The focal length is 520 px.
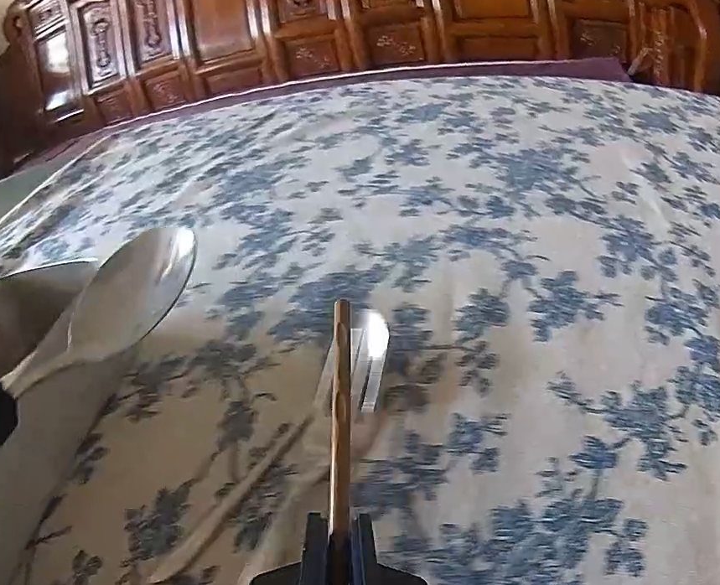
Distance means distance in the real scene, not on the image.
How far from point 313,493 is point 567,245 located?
0.197m

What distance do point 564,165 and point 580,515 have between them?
0.925 feet

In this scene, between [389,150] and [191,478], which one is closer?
[191,478]

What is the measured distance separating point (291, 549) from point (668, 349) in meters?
0.182

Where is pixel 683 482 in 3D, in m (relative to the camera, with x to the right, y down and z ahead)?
(0.119, 0.062, 0.152)

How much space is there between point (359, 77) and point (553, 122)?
808mm

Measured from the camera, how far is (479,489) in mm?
169

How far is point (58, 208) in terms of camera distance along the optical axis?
0.543 metres

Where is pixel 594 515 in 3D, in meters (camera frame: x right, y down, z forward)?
(0.081, 0.072, 0.151)

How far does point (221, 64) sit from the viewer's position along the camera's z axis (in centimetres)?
133.9

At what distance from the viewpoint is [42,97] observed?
157.7cm

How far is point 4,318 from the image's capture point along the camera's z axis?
28.7 centimetres

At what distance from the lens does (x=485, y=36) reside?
110.6 centimetres

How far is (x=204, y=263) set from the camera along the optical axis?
0.334 meters

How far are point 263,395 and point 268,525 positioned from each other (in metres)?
0.068

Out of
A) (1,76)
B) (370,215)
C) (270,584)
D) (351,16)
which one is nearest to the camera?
(270,584)

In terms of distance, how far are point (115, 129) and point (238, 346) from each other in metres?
1.435

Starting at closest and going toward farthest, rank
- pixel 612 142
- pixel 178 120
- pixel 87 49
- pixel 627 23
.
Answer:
pixel 612 142
pixel 178 120
pixel 627 23
pixel 87 49

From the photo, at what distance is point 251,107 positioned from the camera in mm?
658

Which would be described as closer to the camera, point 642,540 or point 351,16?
point 642,540

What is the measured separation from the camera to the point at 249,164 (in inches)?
18.51

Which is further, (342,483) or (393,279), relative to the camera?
(393,279)

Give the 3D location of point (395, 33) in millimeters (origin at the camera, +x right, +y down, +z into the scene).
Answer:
(91, -654, 1172)
